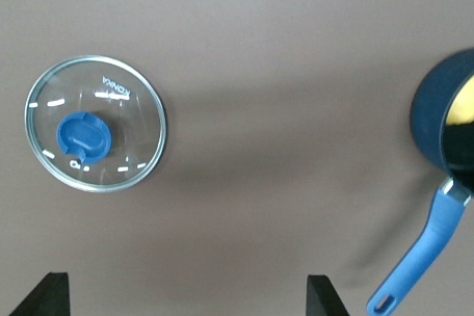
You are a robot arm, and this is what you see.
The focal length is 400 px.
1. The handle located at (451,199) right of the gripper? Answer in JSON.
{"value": true}
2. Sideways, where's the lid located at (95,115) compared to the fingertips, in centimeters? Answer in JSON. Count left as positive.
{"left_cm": 12.3}
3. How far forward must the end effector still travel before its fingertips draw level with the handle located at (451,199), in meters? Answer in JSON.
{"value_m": 0.271}
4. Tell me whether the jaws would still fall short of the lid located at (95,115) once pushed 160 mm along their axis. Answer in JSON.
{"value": true}
